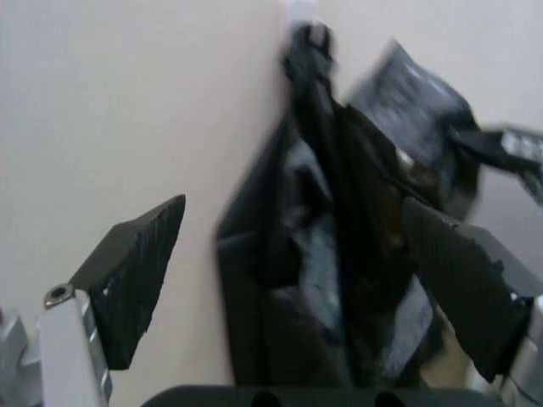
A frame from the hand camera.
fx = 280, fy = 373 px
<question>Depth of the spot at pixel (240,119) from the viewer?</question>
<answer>It's 34.4 cm away.</answer>
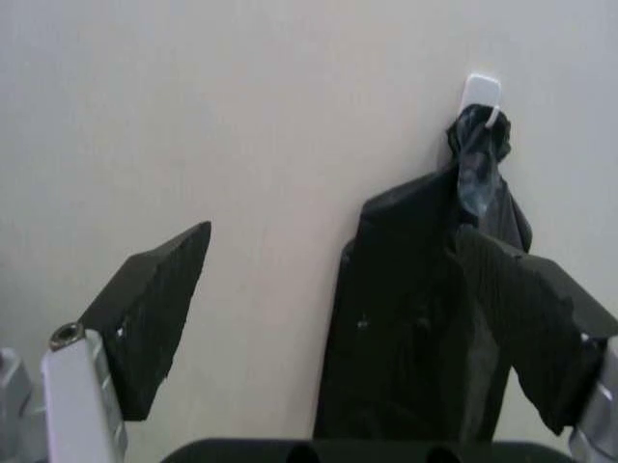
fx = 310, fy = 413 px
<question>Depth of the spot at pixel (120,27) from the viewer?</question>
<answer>It's 35.6 cm away.</answer>
